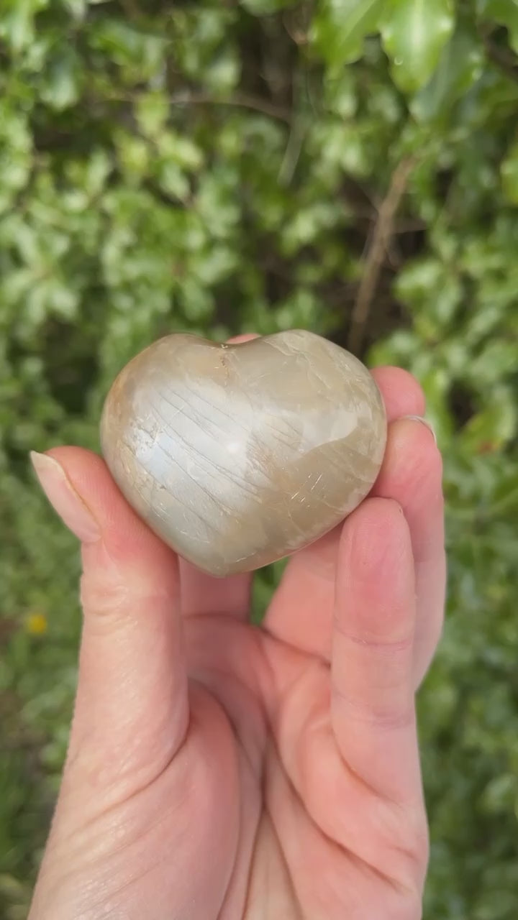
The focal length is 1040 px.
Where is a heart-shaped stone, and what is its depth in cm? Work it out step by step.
Pixel: (244, 443)
Endpoints: (103, 453), (385, 434)
Span in the image = √((385 − 103)² + (453 − 434)²) = 283 px
Real span ≈ 5.5 cm
Distance = focal length × real span ÷ span in the image = 1040 × 5.5 ÷ 283 = 20.2 cm
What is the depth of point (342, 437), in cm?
20.0
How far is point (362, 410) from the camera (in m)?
0.202
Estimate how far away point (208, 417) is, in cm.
20.0
